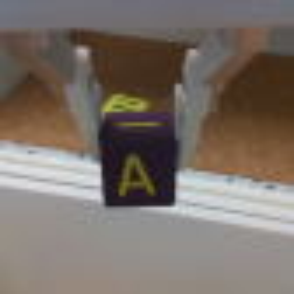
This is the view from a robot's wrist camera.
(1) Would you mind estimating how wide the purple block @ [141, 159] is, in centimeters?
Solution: Around 4.0 cm across.
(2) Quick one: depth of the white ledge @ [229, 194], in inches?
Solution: I'd say 12.1 in.
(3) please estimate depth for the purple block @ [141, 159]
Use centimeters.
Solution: Around 20.3 cm.
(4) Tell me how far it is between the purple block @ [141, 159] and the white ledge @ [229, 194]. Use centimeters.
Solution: 12.9 cm or so.
